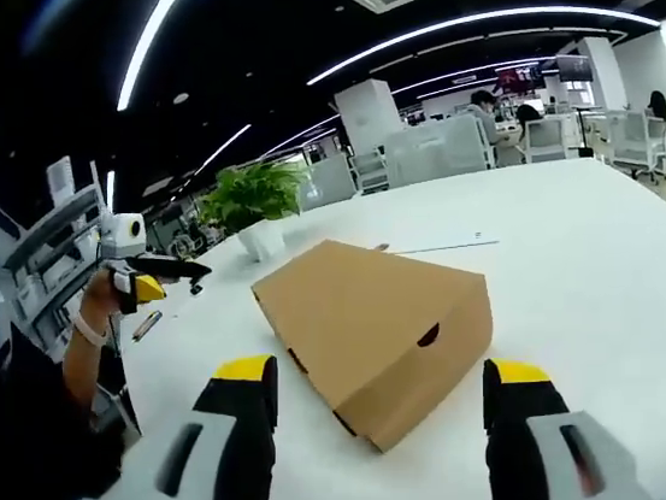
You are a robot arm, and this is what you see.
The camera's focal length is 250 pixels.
Estimate the true distance between the surface at (222,330) and the surface at (517,230). In cm, please. Roughly is fine. Digits only.
63

How far is the surface at (559,330) from where the picture was taken? In cm, please. Roughly is fine. Digits only.
17

The surface at (360,50) from the surface at (559,330), distance? In cm, please. Roughly is fine. Digits only.
453

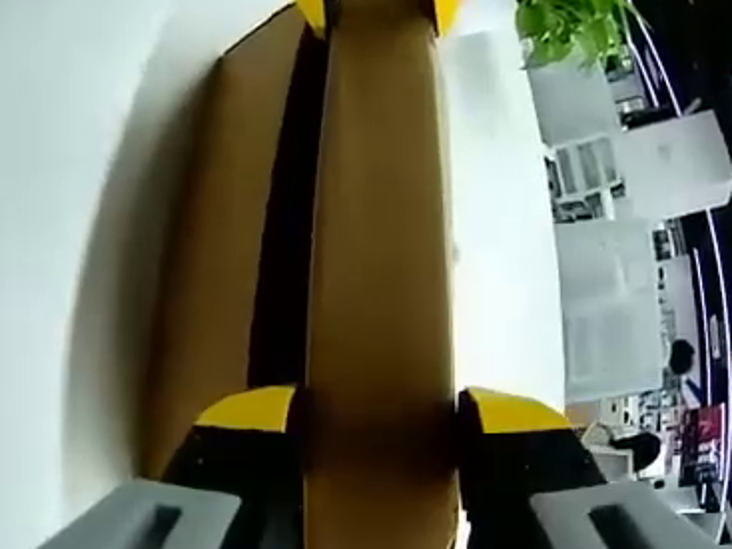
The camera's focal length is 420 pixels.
Estimate the true distance between the surface at (302,26) and the surface at (236,430). In cm, please. Roughly is fine. Digits only.
19

How far is the surface at (673,110) from where the picture was taken? In cm, please. Roughly is fine. Digits only.
397

The surface at (673,110) from the surface at (74,292), distance? In cm, please. Roughly is fine. Digits only.
588

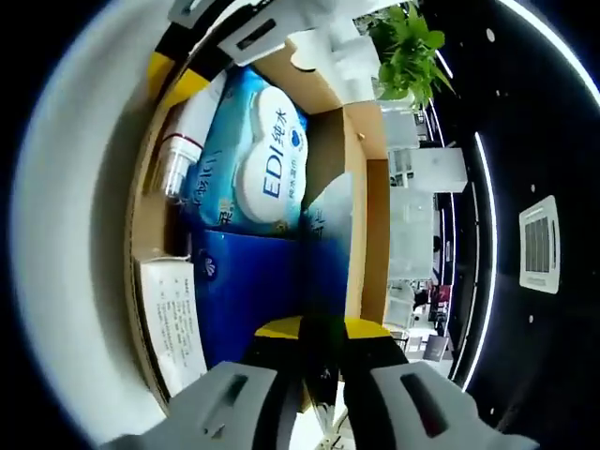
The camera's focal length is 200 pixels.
Estimate the true distance between the surface at (292,86) and the surface at (223,249). In cm, please. Roughly is fine. Digits only.
16

How far is the surface at (292,86) from where the picture was taken? In cm, please. Roughly is fine. Digits only.
15

The surface at (264,163) from the surface at (470,311), distance? In cm, please. Roughly is fine. Digits only.
498

